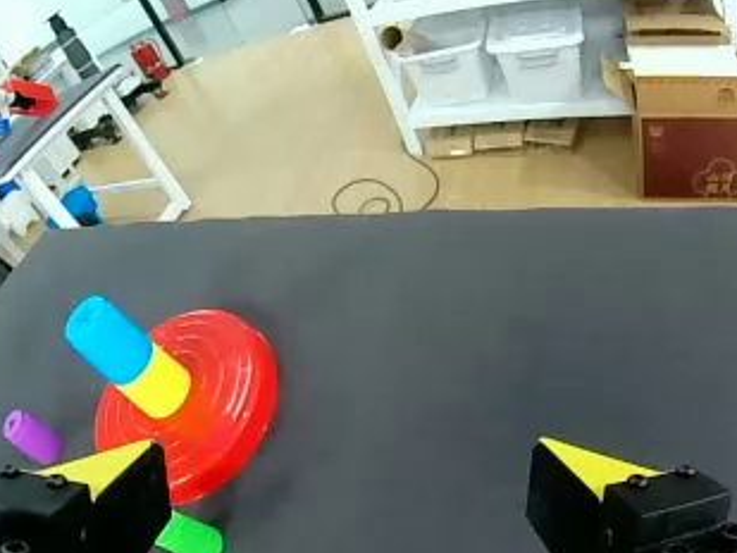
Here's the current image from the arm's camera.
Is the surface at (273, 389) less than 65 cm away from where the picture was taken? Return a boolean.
True
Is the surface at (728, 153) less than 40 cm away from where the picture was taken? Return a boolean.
False
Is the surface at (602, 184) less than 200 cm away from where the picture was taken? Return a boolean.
True
